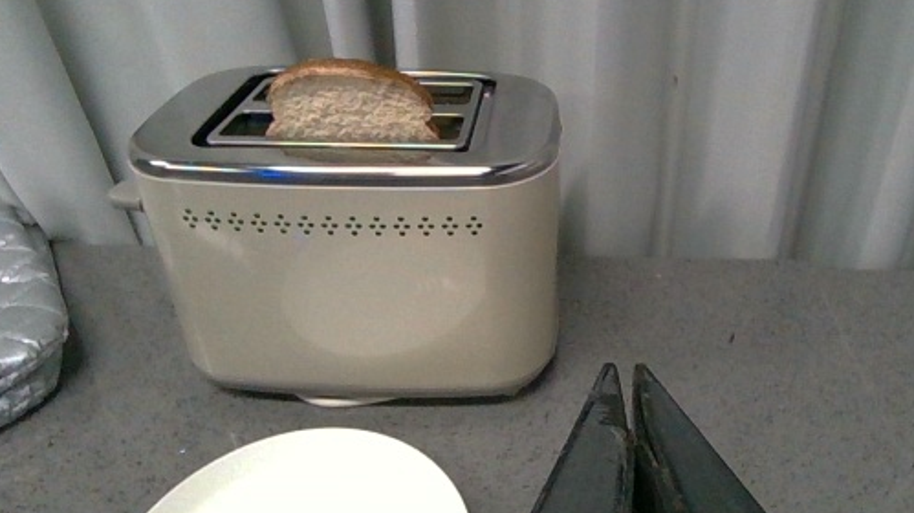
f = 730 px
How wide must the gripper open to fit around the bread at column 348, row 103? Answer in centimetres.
Approximately 4.7 centimetres.

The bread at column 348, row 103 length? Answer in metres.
Approximately 0.093 metres.

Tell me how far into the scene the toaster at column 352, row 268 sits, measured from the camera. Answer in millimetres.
Approximately 420 millimetres.

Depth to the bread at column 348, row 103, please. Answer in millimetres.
Approximately 408 millimetres.

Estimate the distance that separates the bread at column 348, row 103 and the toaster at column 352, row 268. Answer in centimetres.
Approximately 9.4 centimetres.

